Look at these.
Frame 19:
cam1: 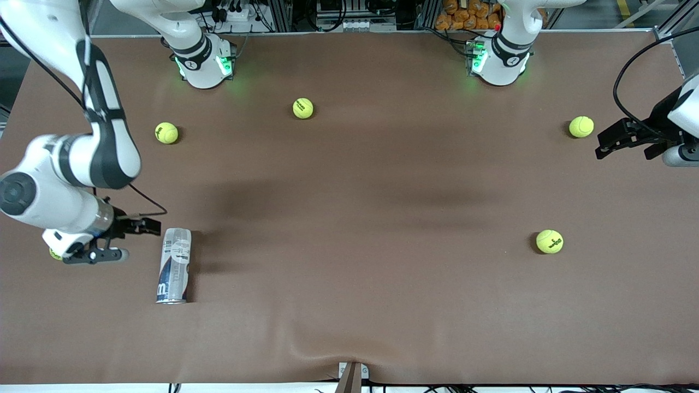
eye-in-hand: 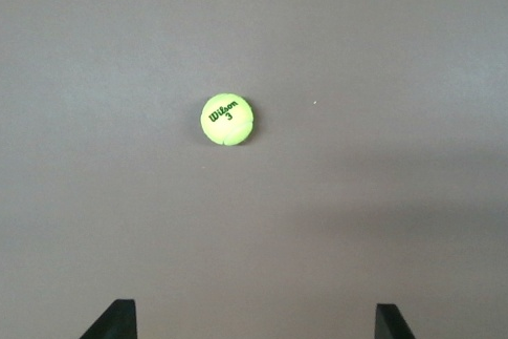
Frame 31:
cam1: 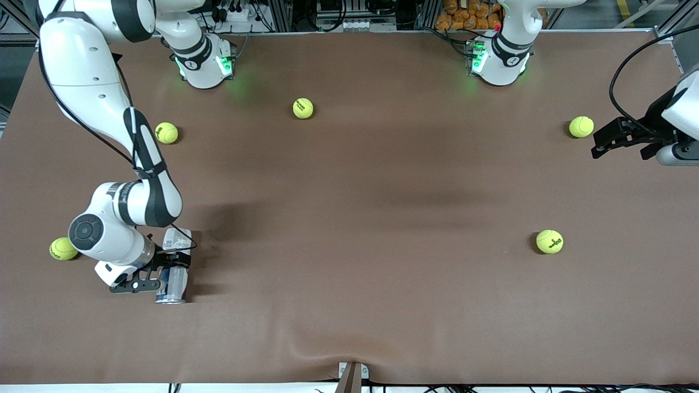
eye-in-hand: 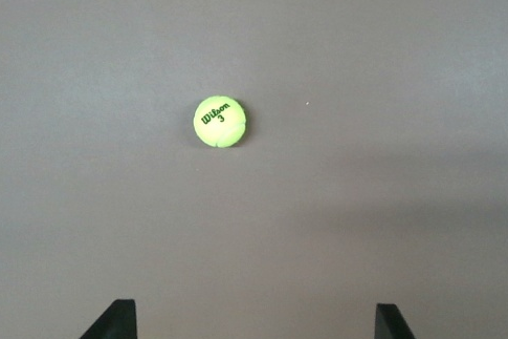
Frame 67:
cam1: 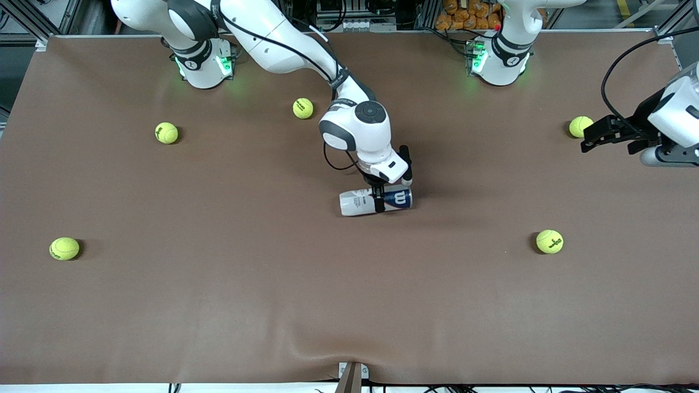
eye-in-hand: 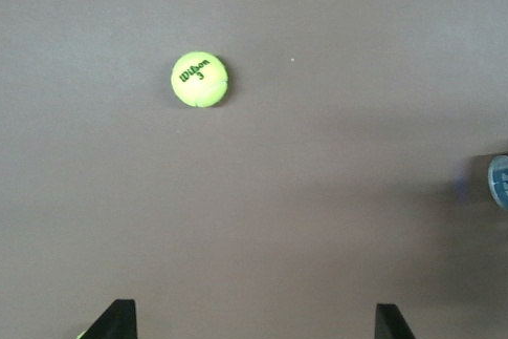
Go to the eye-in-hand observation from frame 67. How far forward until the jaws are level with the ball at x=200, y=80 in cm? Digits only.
34
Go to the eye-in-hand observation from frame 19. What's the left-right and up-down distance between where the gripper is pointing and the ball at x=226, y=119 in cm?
left by 6, up by 10
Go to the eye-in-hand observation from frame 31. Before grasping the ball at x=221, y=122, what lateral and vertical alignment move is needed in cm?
left by 7, up by 9
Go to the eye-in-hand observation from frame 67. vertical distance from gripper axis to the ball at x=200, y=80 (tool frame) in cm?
up by 14
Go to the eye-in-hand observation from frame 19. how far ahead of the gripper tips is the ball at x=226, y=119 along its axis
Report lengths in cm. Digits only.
36
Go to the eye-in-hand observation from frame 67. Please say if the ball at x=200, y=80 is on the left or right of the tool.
left
